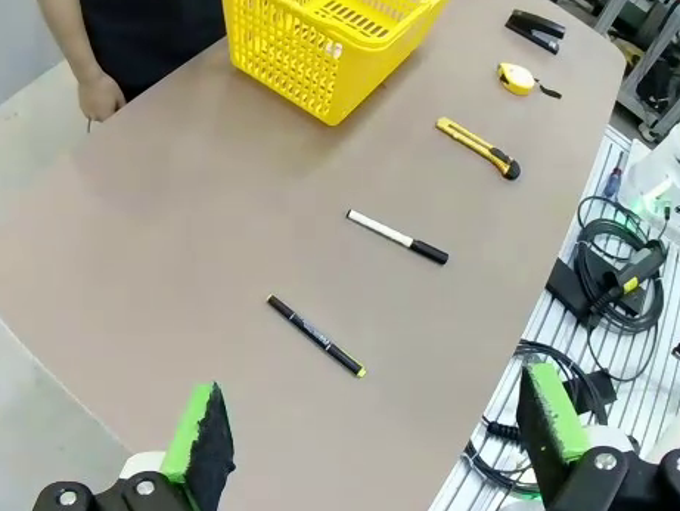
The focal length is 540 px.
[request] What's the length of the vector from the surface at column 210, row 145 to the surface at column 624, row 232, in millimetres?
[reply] 796 millimetres
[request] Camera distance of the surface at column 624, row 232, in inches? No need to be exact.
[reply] 38 inches
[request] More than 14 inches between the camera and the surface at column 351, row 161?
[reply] Yes
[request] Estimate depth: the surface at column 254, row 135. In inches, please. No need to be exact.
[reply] 27 inches
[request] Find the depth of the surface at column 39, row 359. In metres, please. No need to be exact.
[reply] 0.49 metres
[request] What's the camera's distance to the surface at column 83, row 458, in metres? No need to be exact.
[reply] 1.20 metres
